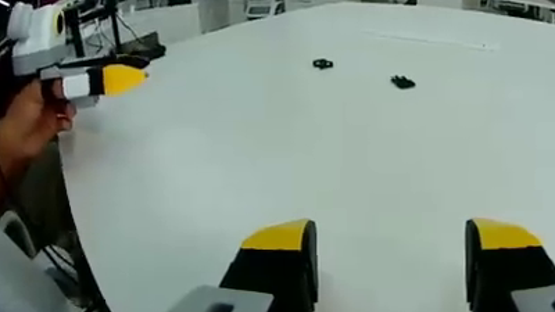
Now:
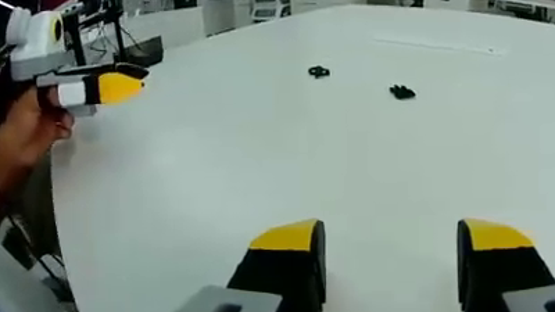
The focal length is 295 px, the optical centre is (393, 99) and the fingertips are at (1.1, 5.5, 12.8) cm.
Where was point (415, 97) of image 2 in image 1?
[415, 88]
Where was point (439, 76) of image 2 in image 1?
[438, 72]
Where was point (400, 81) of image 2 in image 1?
[400, 72]
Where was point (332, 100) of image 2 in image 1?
[332, 94]
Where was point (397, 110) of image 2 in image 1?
[397, 104]
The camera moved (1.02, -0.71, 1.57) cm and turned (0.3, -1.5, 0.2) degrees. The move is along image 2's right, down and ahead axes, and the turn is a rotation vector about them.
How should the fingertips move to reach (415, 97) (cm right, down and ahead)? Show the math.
Same point in image 1: (415, 88)
Lens distortion: small
With the camera's turn undone = (415, 88) rotated by (-0.3, 1.5, -0.2) degrees = (423, 89)
Parallax in x = 423 - 415 = 8 px, too small to triangulate
Estimated depth ≈ 31.9 cm
Right of the camera = (x - centre x) × depth / focal length = (415 - 393) × 31.9 / 295 = 2.4 cm
Down from the camera = (y - centre y) × depth / focal length = (97 - 99) × 31.9 / 295 = -0.2 cm
From the fingertips = (right, down, depth) - fingertips = (2.4, -0.2, 31.9) - (1.1, 5.5, 12.8) = (1.3, -5.7, 19.1) cm
Is that point where the fingertips would close? no
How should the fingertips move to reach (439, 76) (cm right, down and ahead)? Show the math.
Same point in image 1: (438, 72)
Lens distortion: small
With the camera's turn undone = (438, 72) rotated by (-0.3, 1.5, -0.2) degrees = (446, 73)
Parallax in x = 446 - 439 = 7 px, too small to triangulate
Estimated depth ≈ 37.7 cm
Right of the camera = (x - centre x) × depth / focal length = (439 - 393) × 37.7 / 295 = 5.9 cm
Down from the camera = (y - centre y) × depth / focal length = (76 - 99) × 37.7 / 295 = -2.9 cm
From the fingertips = (right, down, depth) - fingertips = (5.9, -2.9, 37.7) - (1.1, 5.5, 12.8) = (4.8, -8.4, 24.9) cm
Is that point where the fingertips would close? no
